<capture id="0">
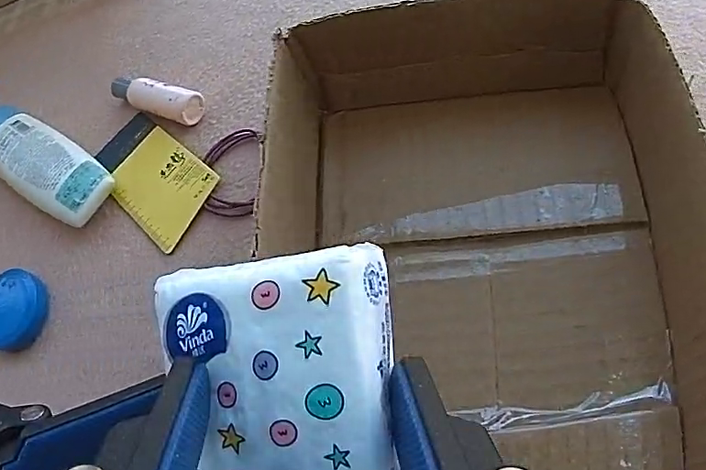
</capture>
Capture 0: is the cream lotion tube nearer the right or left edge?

left

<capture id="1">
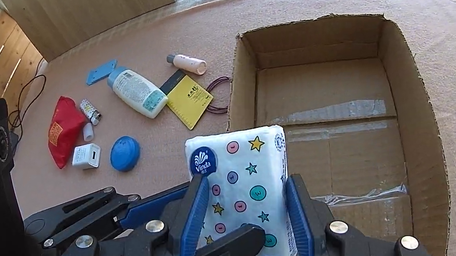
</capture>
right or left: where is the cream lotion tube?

left

